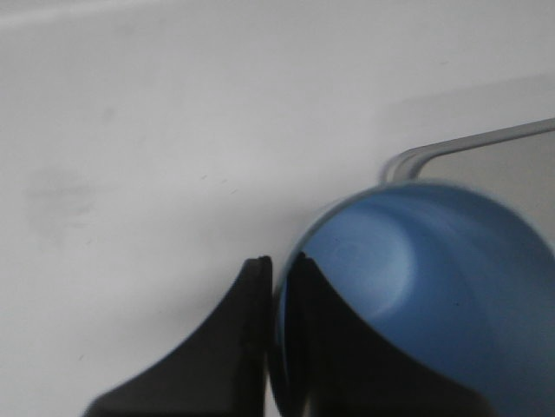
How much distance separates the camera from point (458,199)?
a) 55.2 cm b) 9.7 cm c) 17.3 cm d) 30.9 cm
c) 17.3 cm
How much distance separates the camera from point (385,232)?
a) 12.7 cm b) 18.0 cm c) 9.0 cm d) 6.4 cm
b) 18.0 cm
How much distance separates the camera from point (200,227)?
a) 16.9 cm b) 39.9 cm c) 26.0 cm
c) 26.0 cm
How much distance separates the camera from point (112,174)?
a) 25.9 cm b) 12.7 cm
a) 25.9 cm
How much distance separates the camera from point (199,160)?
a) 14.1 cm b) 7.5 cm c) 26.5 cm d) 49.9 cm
c) 26.5 cm
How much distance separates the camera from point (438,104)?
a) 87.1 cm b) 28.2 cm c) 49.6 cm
b) 28.2 cm
